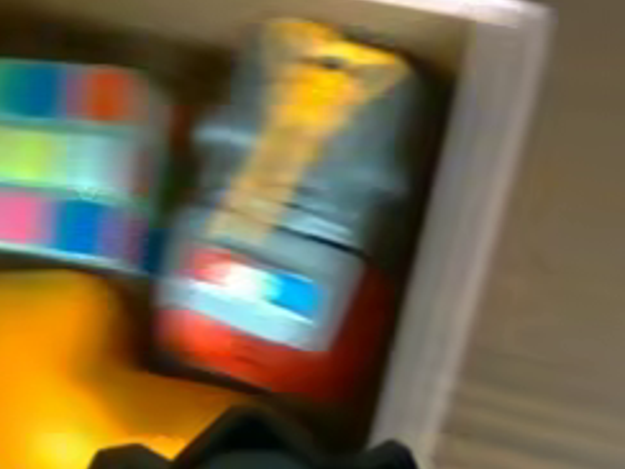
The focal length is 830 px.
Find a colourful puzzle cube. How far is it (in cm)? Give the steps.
Position in the image: (52, 126)
Endpoints: (32, 251), (59, 63)
Size in the image = sqrt((59 - 32)^2 + (251 - 63)^2) = 190 px
Real size: about 5.5 cm
Distance from the camera = focal length * real size / size in the image = 830 * 5.5 / 190 = 24.0 cm
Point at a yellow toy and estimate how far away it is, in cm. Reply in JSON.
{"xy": [39, 395], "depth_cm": 24.1}
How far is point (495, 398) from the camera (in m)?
0.272
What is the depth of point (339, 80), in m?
0.207
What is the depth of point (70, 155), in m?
0.242
